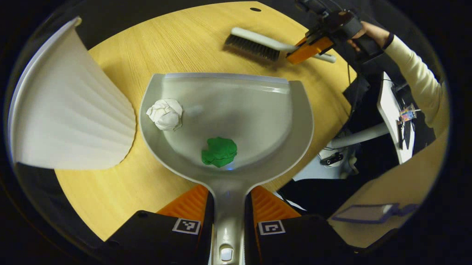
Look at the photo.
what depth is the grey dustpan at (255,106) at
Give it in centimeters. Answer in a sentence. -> The grey dustpan at (255,106) has a depth from the camera of 16.9 cm.
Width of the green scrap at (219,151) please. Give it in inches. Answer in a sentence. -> Width-wise, the green scrap at (219,151) comes in at 1.4 in.
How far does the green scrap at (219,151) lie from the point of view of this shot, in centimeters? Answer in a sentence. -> In camera coordinates, the green scrap at (219,151) has a depth of 14.9 cm.
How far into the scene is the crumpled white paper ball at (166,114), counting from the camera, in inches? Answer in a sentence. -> From the lens, the crumpled white paper ball at (166,114) is about 5.7 in away.
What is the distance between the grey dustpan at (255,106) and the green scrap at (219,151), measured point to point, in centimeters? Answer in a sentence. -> The vector from the grey dustpan at (255,106) to the green scrap at (219,151) has a length of 7.2 cm.
